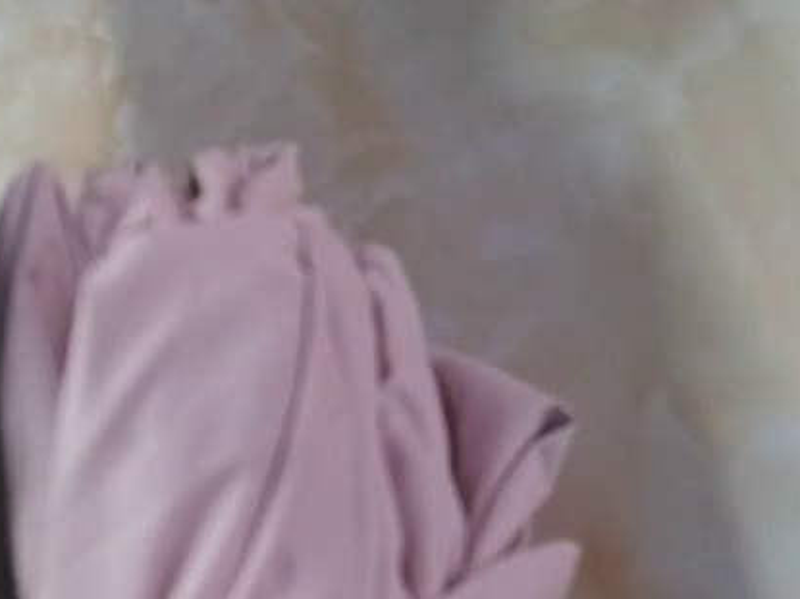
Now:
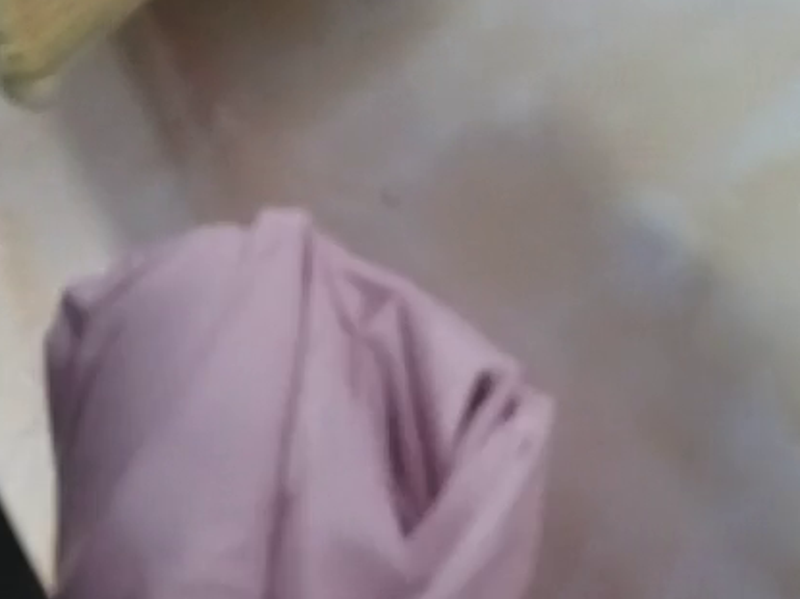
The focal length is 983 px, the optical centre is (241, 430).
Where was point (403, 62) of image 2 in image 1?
out of view
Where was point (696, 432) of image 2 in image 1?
out of view
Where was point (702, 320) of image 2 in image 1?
out of view
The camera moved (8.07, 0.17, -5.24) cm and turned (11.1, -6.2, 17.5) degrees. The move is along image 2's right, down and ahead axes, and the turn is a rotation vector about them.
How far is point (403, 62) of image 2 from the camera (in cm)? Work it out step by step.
Same point in image 1: out of view, so can't triangulate
Depth ≈ 16.0 cm
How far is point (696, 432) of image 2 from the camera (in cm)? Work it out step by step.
Same point in image 1: out of view, so can't triangulate
Depth ≈ 11.1 cm
